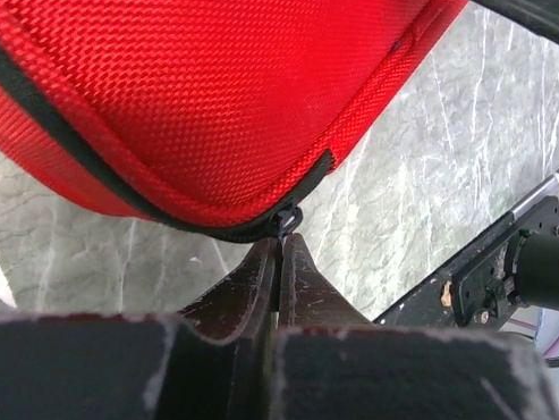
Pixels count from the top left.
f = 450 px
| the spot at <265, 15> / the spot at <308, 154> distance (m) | 0.038 |
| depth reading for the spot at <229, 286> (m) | 0.097 |
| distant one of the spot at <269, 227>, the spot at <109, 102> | spot at <269, 227> |
